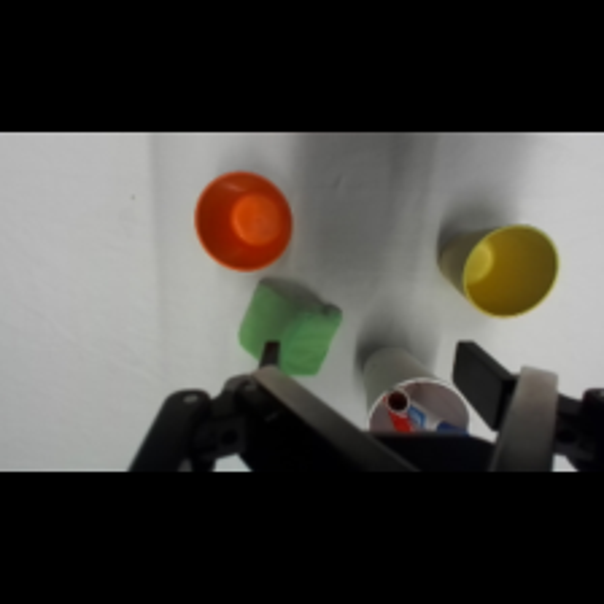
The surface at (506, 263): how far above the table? Roughly 21 millimetres.
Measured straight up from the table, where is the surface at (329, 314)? Roughly 21 millimetres.
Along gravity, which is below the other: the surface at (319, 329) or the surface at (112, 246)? The surface at (112, 246).
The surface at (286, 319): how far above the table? Roughly 43 millimetres.
